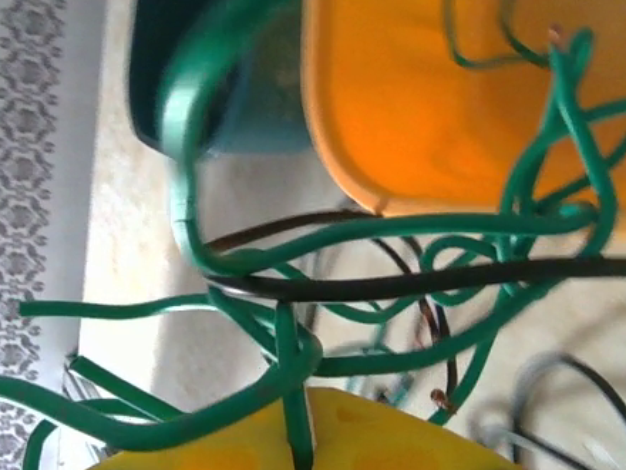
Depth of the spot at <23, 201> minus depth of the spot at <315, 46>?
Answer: 19.8 inches, approximately.
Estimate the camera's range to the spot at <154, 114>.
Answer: Roughly 13.2 inches from the viewpoint.
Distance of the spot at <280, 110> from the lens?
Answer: I'd say 9.3 inches.
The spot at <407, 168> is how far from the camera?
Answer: I'd estimate 6.7 inches.
